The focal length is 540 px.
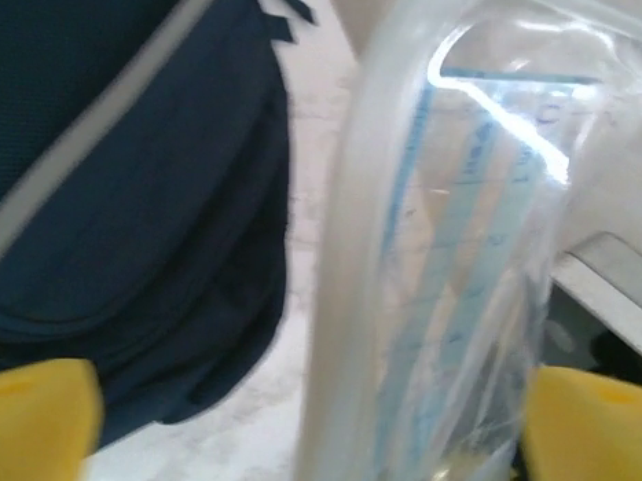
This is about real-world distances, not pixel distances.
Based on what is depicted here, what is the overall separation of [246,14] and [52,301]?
193mm

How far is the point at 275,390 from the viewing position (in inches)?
15.51

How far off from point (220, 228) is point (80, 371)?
0.166 m

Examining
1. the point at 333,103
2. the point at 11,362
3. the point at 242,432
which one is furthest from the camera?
the point at 333,103

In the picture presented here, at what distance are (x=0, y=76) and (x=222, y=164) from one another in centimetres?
10.4

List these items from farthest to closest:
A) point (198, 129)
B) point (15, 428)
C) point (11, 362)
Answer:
point (198, 129) → point (11, 362) → point (15, 428)

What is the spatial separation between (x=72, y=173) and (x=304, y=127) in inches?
12.13

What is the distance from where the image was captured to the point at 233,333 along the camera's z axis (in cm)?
27.7

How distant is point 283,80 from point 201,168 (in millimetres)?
96

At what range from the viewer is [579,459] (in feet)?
0.263

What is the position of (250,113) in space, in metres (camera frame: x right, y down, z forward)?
(-0.038, -0.068, 0.285)

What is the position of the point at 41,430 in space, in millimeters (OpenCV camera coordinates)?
(-42, 28, 78)

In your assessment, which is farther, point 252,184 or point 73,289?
point 252,184

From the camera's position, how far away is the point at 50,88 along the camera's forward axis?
202 mm

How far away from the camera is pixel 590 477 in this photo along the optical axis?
3.04 inches

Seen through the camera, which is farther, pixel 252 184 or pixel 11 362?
pixel 252 184

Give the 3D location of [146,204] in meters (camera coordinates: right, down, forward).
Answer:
(-0.073, -0.015, 0.221)

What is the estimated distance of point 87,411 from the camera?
9.4cm

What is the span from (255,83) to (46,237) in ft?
0.491

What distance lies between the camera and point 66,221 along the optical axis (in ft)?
0.634

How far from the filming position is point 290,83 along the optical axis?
482 millimetres

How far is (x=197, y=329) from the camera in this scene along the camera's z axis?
0.251 meters

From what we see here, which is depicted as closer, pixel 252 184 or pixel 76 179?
pixel 76 179
